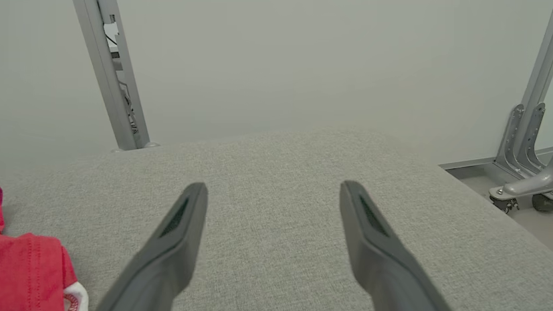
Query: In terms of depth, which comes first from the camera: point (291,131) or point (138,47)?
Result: point (291,131)
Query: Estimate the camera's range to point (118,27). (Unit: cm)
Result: 57.4 cm
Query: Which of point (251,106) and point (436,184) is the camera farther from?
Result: point (251,106)
